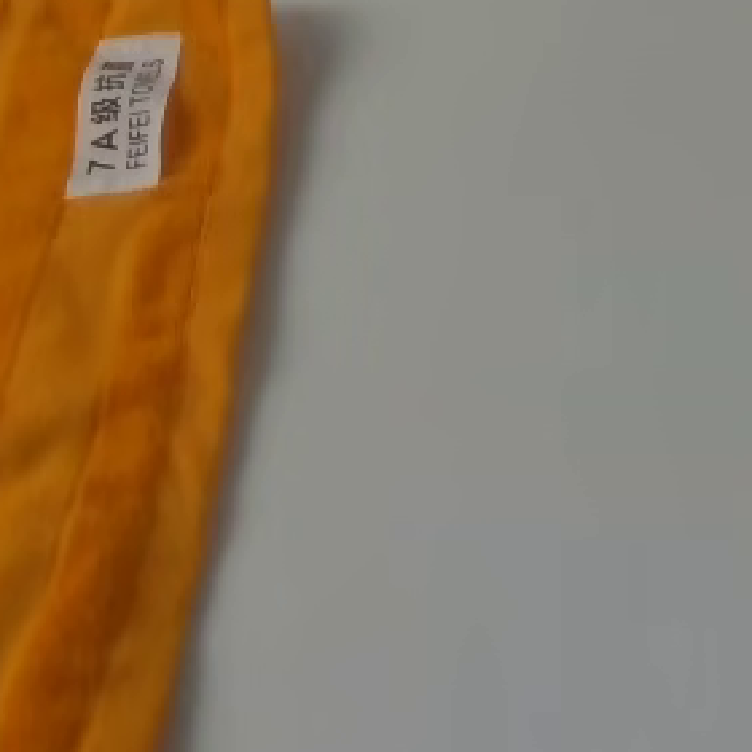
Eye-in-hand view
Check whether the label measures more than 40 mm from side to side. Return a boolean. False
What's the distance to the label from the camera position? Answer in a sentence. Its depth is about 511 mm.
